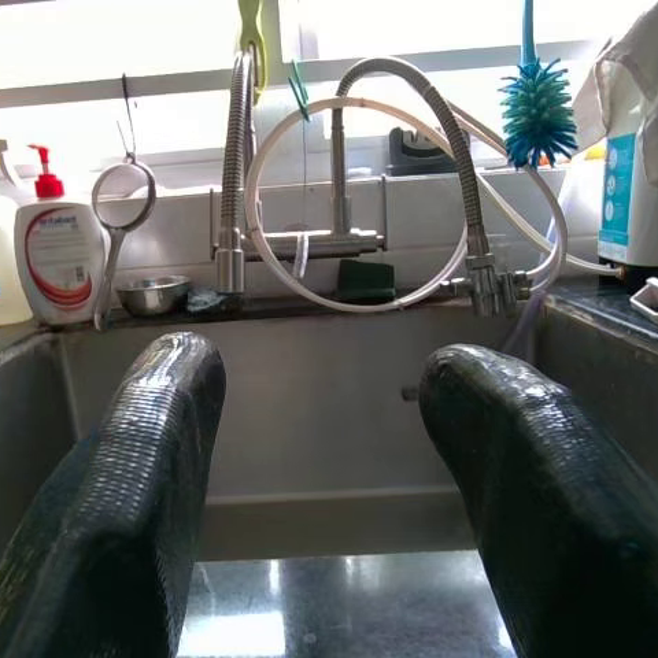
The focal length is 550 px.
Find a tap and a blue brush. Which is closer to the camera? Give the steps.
Tap: at (300, 247), depth ≈ 55.7 cm
Blue brush: at (539, 115), depth ≈ 45.6 cm
Comparison: 45.6 < 55.7
Closer to the camera: blue brush
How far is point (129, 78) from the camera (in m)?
0.621
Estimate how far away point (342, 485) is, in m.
0.636
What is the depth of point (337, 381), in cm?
60.8
